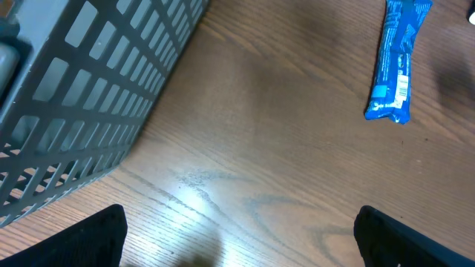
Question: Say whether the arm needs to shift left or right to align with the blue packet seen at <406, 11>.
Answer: Right

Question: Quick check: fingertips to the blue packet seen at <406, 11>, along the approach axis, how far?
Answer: 0.330 metres

